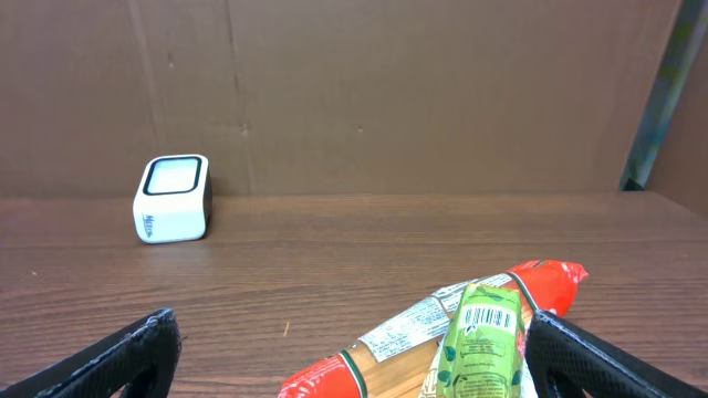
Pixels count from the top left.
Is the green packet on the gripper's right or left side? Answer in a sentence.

That's right.

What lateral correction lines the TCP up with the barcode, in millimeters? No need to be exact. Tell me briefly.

Roughly 87 millimetres to the right for the barcode.

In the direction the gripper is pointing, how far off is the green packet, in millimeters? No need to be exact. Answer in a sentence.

That'd be 92 millimetres.

